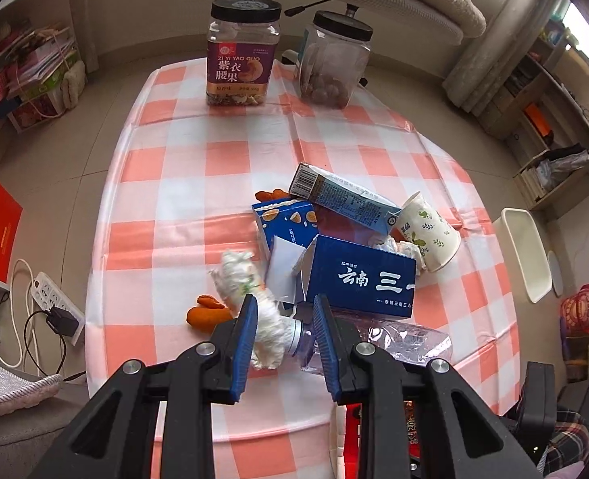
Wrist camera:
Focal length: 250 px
### From where this photo was taken, how far away is point (205, 84)? Reply in plain English.
The camera sees point (205, 84) at a depth of 35.2 cm.

### Which is more close to camera, point (488, 247) or point (298, 385)? Reply in plain English.
Of point (488, 247) and point (298, 385), the one in front from the camera's view is point (298, 385).

### point (460, 101) or point (323, 118) nearer to camera
Reply in plain English.
Out of point (460, 101) and point (323, 118), closest to the camera is point (323, 118).

